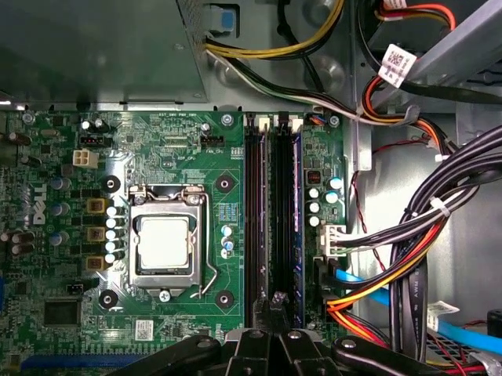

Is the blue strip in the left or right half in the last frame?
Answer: Right.
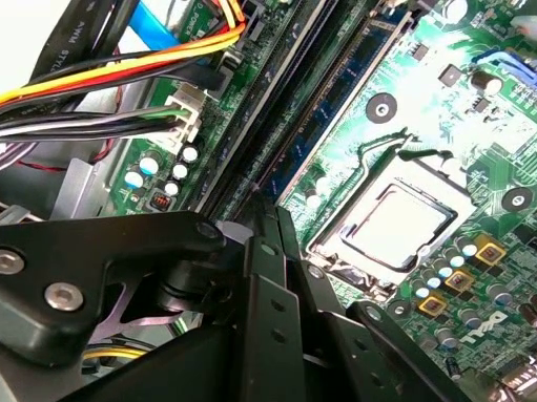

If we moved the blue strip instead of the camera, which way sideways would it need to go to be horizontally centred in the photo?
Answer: Right.
